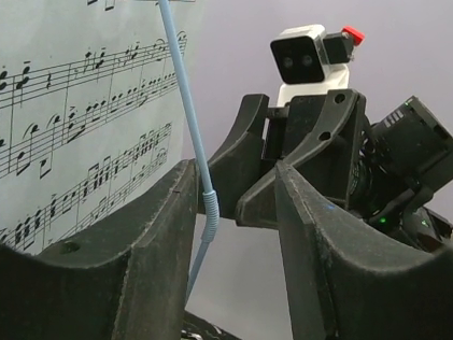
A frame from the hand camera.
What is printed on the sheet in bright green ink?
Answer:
The printing is black rather than green, and it is musical notation.
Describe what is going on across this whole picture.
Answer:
Black gripper fingers frame the bottom of the view, with a thin light-blue bendy straw between them. Behind it, a sheet of printed music fills the left side. On the right, another black robotic gripper with a white camera-like module stands before a plain pale wall.
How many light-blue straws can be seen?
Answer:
Just one.
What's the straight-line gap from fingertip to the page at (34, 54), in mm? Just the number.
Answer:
77
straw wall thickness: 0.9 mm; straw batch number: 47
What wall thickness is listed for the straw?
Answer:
0.9 mm
